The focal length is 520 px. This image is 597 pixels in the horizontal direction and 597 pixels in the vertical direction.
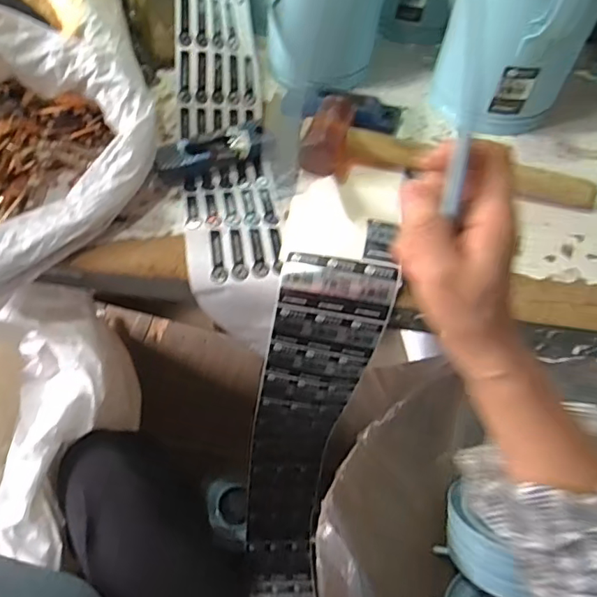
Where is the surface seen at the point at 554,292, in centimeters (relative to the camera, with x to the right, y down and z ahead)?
(22.0, -0.7, 50.2)

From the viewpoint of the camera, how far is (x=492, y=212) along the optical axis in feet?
0.921

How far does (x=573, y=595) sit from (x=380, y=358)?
66.7 cm

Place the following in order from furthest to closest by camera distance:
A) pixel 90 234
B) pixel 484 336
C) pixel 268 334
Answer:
pixel 268 334, pixel 90 234, pixel 484 336

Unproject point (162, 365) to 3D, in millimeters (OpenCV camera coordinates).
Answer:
(-297, 141, 1087)

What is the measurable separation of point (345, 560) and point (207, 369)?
59.1cm

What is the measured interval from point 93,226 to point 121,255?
38 mm

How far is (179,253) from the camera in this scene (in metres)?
0.480

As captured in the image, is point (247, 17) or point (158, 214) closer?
point (158, 214)

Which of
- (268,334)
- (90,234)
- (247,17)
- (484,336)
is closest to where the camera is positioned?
(484,336)

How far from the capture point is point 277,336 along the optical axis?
0.526m

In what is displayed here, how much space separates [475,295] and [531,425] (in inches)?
3.50

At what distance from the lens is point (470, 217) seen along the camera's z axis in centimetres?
28.1

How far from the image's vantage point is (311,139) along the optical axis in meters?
0.529

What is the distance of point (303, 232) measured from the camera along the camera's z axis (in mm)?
500

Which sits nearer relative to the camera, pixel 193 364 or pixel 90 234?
pixel 90 234

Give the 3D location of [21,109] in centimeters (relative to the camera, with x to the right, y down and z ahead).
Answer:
(-31.8, -21.7, 54.2)

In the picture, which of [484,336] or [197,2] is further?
[197,2]

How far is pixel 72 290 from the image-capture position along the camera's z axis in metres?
0.533

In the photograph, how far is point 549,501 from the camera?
0.309 meters

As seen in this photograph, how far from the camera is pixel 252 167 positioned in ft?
1.851

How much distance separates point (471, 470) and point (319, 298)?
0.186 meters

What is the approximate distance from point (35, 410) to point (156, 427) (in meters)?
0.568
